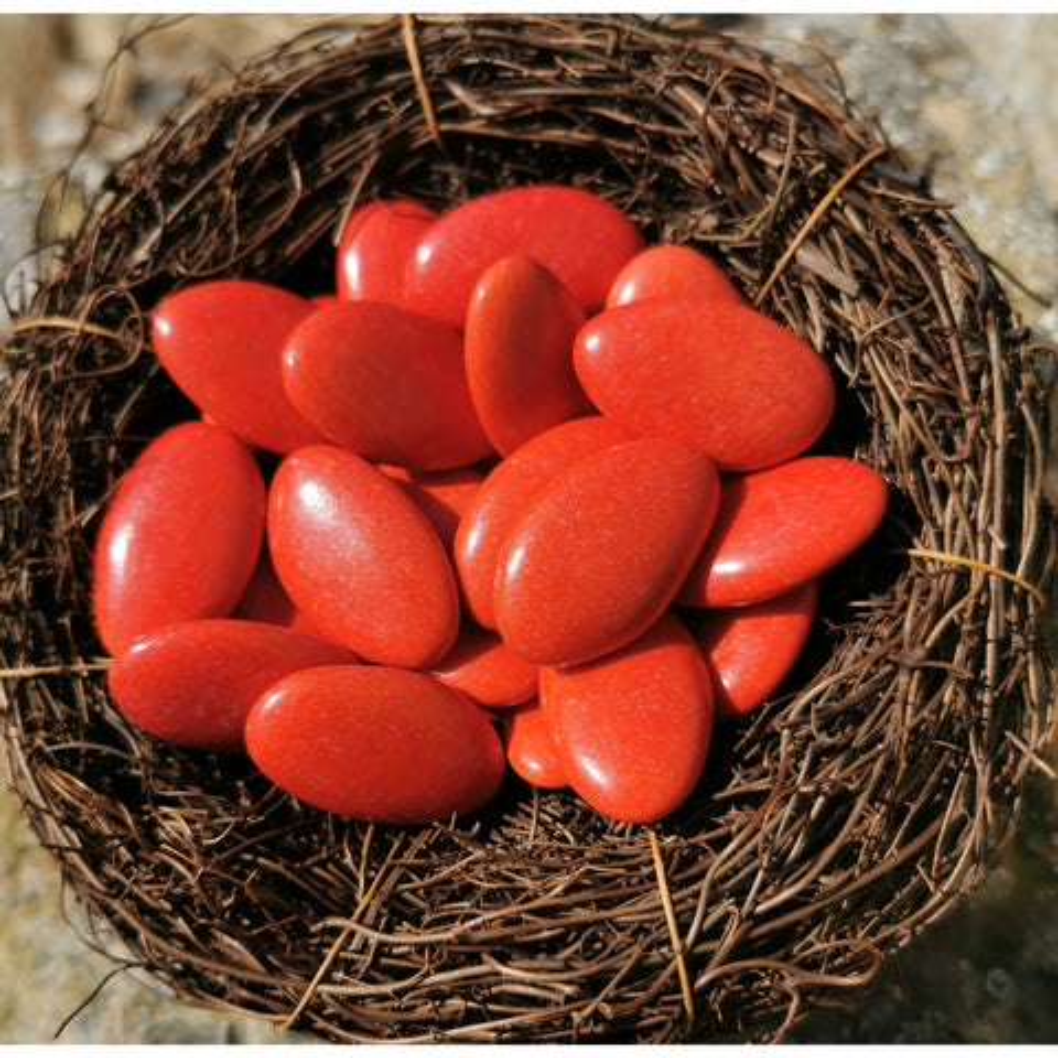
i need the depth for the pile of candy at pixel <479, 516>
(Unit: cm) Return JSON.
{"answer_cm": 20.4}
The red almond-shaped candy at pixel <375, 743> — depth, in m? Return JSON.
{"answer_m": 0.201}
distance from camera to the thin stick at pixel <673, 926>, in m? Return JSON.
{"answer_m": 0.192}
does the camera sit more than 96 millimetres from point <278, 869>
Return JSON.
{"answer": true}
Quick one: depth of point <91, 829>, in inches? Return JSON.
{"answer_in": 8.1}
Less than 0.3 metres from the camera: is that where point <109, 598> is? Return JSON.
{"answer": true}
